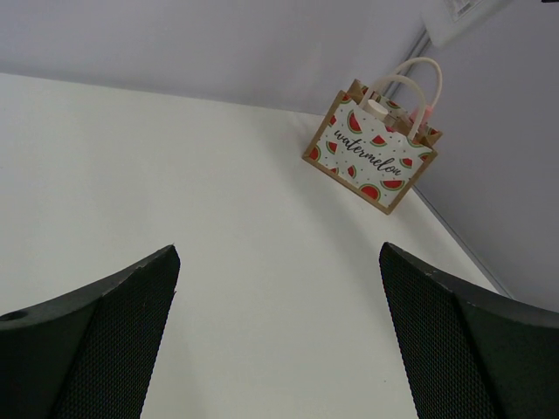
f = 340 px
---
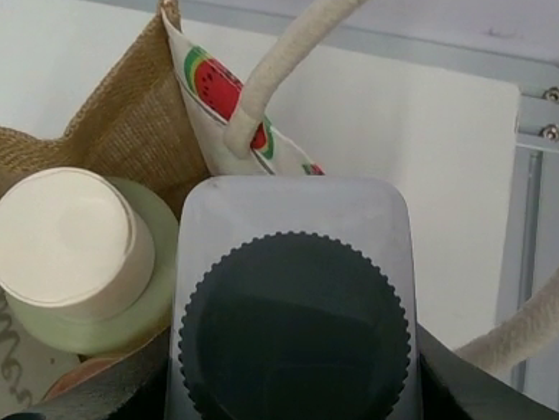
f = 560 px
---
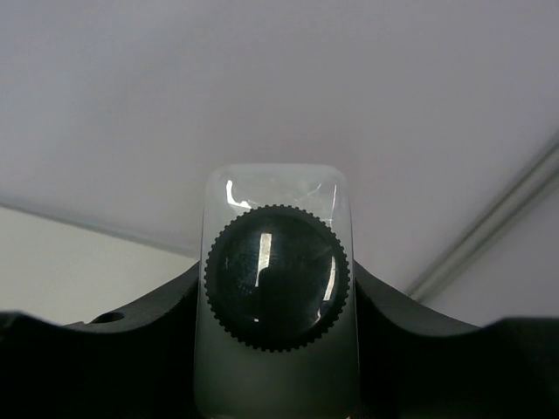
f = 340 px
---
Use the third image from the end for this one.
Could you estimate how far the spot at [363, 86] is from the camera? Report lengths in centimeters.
70.9 cm
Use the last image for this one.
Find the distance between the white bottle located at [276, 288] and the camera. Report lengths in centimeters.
8.5 cm
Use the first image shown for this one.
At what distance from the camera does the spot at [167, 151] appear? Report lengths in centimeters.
56.3 cm
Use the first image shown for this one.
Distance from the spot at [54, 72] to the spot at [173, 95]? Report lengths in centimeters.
21.2 cm
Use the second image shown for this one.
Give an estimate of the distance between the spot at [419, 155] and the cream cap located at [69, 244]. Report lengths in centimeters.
24.1 cm
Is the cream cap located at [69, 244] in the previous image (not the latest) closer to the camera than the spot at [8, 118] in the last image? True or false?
true
